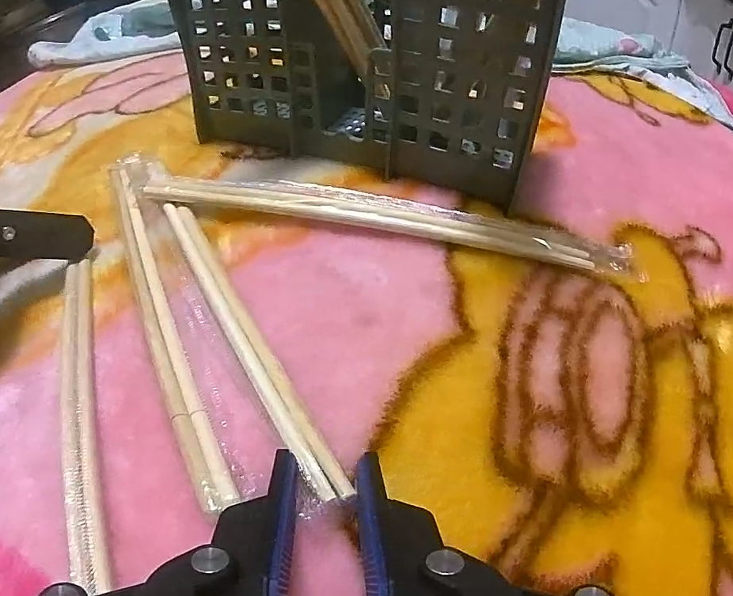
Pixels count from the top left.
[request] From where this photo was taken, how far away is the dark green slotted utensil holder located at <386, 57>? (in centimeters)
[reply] 18.2 centimeters
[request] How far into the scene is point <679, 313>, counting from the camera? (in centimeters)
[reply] 17.0 centimeters
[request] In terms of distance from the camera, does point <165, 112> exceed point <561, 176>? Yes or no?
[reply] yes
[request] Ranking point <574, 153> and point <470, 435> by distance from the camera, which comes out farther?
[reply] point <574, 153>
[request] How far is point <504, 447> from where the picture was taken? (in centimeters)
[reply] 13.0 centimeters
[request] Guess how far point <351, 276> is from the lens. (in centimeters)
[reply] 17.5 centimeters
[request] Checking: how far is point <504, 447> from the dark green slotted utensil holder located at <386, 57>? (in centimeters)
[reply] 15.3 centimeters
